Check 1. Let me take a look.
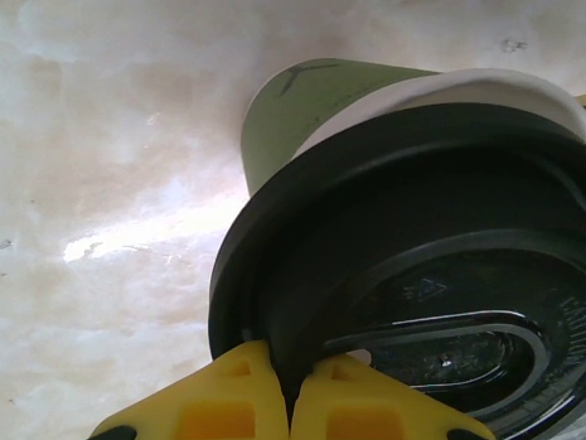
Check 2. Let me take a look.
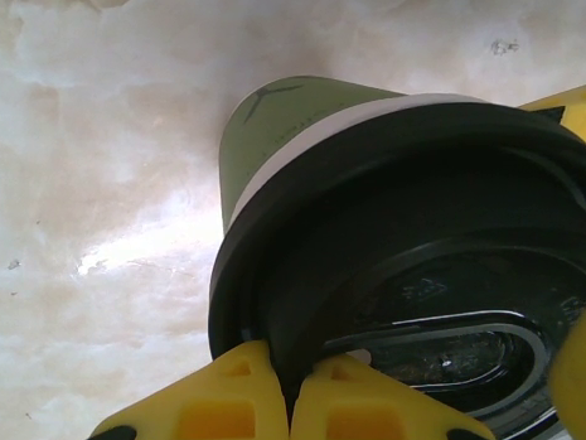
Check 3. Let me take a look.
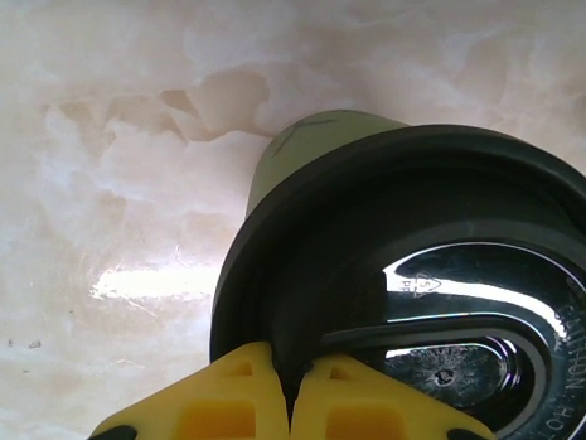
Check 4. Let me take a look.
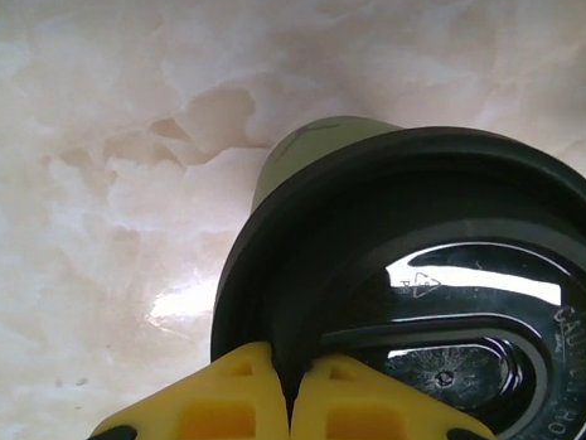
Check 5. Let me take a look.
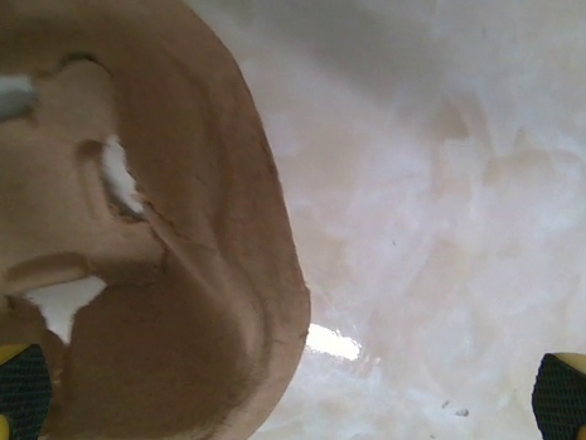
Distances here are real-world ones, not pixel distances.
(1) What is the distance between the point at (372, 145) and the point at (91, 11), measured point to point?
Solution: That's roughly 8 cm.
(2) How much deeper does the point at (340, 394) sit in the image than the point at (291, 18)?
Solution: Approximately 5 cm.
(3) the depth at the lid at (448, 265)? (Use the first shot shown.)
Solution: I'd estimate 8 cm.
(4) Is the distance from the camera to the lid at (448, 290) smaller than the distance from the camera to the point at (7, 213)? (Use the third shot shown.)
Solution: yes
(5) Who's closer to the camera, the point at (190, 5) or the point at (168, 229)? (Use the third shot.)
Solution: The point at (190, 5) sits closer.
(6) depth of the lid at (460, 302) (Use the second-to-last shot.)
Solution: It's about 9 cm away.
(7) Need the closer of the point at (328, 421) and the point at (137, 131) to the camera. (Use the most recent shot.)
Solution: The point at (137, 131), it seems.
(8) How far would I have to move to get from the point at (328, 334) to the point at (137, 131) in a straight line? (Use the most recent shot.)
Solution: 9 cm or so.
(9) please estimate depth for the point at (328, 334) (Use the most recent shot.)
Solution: Looks like 16 cm.
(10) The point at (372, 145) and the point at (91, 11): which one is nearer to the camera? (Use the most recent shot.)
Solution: The point at (91, 11), it seems.
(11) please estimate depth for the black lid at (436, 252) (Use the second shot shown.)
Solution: It's about 7 cm away.
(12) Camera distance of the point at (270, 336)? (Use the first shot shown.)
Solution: Somewhere near 8 cm.
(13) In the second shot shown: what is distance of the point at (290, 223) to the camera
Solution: Looks like 8 cm.
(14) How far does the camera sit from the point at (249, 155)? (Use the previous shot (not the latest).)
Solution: About 19 cm.
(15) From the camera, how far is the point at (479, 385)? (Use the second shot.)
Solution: Estimated at 10 cm.
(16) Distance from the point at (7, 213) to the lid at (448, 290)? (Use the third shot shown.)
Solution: About 17 cm.
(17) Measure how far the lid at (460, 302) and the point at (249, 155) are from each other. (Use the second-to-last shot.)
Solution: ~12 cm
